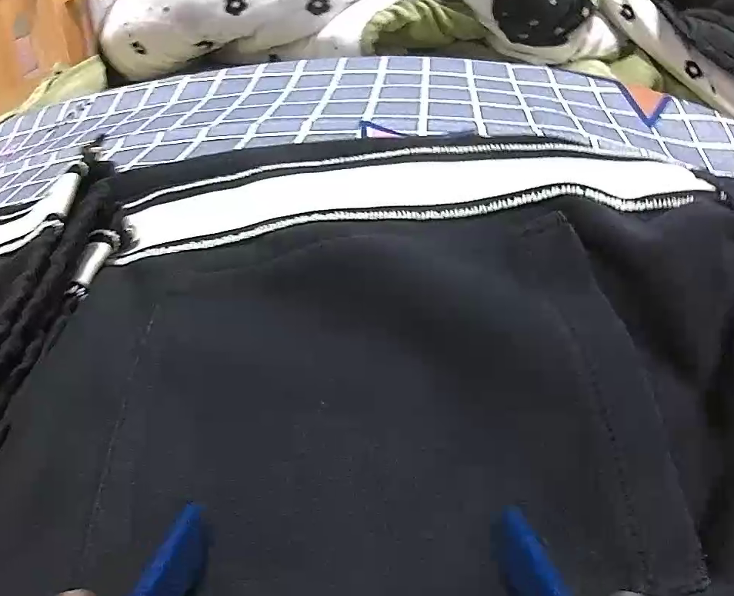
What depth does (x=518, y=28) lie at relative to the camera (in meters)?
0.480

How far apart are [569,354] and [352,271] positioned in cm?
7.8

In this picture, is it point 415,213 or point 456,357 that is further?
point 415,213

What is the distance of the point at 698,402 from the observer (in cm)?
11.8

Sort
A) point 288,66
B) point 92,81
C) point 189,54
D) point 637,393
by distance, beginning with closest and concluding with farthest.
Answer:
point 637,393 → point 288,66 → point 189,54 → point 92,81

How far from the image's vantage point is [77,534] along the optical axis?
0.102 meters

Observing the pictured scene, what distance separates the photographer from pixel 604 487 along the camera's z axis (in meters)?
0.106

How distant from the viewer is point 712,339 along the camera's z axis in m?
0.126

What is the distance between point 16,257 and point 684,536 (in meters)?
0.262

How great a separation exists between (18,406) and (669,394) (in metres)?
0.217

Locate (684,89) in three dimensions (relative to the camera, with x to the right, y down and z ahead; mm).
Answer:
(422, -304, 492)

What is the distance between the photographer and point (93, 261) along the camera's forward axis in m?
0.190

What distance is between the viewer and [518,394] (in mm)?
130

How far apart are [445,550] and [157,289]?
144mm

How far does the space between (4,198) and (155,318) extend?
30.6cm

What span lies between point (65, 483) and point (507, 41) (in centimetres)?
60.2

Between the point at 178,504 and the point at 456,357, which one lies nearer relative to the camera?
the point at 178,504

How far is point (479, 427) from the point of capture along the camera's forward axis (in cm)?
12.5

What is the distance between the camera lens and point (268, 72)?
1.491 feet

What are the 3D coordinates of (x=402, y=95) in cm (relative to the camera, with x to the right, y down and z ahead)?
(3.1, -17.8, 38.7)

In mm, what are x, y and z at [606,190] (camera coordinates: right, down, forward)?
(101, -50, 182)

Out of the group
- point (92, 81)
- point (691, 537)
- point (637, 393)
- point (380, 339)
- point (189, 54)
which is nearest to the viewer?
point (691, 537)
